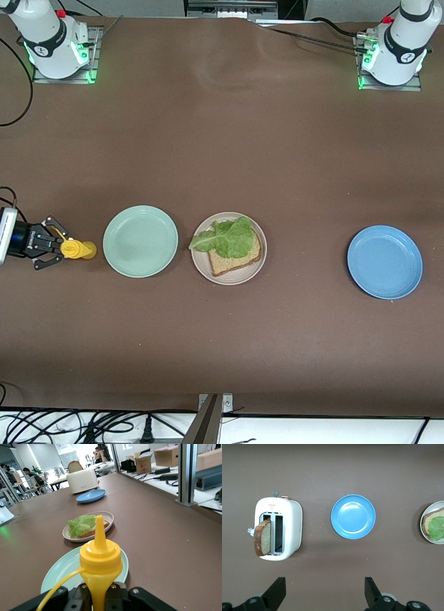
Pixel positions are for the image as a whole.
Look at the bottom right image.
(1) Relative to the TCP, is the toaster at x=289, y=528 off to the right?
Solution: no
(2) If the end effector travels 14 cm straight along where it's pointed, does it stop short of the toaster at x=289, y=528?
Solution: yes
